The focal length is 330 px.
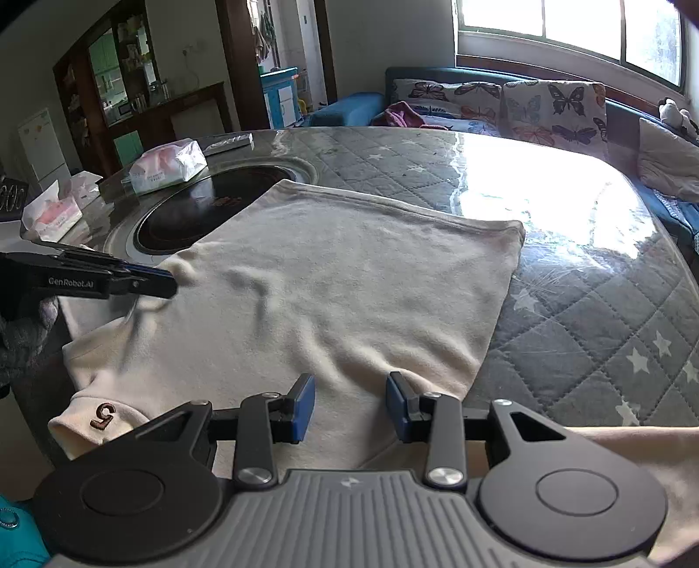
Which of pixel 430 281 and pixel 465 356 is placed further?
pixel 430 281

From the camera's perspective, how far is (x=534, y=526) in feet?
0.128

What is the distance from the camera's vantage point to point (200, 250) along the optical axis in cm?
29.5

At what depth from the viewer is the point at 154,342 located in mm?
211

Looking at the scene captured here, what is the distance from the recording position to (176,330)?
0.721 feet

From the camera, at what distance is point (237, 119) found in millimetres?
2201

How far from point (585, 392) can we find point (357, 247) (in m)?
0.203

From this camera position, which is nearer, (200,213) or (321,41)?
(200,213)

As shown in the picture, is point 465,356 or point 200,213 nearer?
point 465,356

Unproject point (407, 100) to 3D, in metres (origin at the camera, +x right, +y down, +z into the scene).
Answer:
(0.325, -1.115, 1.510)

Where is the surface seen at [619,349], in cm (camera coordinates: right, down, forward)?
(19.0, 3.2, 16.8)

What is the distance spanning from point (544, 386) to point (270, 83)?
3316 millimetres

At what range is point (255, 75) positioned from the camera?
205.3 centimetres

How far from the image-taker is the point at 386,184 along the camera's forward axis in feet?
1.192

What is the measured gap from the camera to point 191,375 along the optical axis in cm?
19.0

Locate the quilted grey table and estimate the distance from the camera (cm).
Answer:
(590, 314), 19.4 cm

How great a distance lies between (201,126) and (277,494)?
9.526ft

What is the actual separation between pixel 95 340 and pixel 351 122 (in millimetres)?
1364
